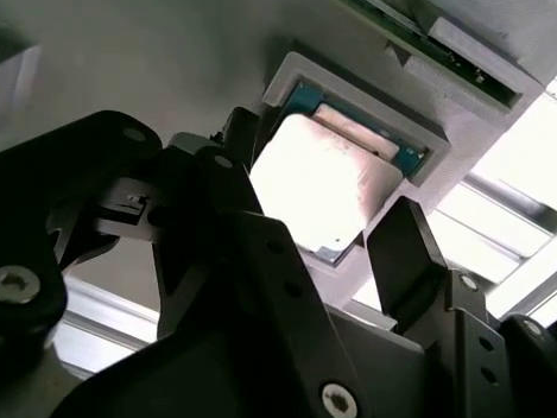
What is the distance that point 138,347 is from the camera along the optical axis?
23.9 centimetres

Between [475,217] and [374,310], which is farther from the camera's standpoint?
[374,310]

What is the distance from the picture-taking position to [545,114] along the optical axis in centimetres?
15.2

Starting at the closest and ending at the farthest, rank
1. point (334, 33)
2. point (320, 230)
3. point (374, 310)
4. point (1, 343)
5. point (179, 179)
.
point (1, 343) → point (179, 179) → point (334, 33) → point (320, 230) → point (374, 310)

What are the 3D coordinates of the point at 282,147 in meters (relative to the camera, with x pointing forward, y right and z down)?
(0.144, 0.001, -0.019)

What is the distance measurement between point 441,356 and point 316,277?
0.10m

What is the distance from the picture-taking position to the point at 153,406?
6.2 cm

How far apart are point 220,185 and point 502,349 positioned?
7.0 cm

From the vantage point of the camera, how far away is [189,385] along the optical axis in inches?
2.64

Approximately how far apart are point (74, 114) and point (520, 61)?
144mm

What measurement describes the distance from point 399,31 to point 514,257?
0.390 feet

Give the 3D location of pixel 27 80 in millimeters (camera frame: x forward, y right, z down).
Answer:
(152, -81, -42)

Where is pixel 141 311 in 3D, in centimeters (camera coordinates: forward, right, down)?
(22.4, -6.4, 4.9)

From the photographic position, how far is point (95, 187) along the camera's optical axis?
0.311 ft

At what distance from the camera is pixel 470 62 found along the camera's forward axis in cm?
11.8

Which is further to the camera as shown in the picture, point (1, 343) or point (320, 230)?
point (320, 230)

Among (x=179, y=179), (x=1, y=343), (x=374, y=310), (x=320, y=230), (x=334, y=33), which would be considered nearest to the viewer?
(x=1, y=343)

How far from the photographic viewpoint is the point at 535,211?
0.581 feet

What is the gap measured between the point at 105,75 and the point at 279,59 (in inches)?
2.22

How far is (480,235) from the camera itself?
18.4cm

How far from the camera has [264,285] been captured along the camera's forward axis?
8.1cm

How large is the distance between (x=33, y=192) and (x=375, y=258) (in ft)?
0.34
